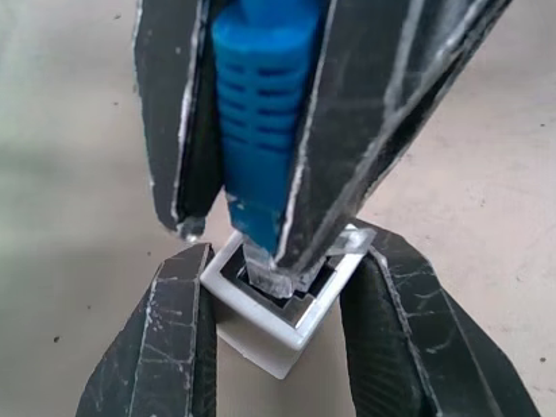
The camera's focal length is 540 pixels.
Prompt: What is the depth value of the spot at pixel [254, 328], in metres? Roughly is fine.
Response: 0.08 metres

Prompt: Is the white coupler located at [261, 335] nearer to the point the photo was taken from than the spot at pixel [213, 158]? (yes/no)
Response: no

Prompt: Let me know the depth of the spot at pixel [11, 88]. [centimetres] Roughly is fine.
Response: 14 centimetres

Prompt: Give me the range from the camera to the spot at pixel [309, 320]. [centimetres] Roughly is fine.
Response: 8 centimetres

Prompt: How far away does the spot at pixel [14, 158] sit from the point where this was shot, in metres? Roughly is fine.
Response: 0.13 metres

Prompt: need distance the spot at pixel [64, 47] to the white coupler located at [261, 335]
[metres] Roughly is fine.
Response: 0.11 metres

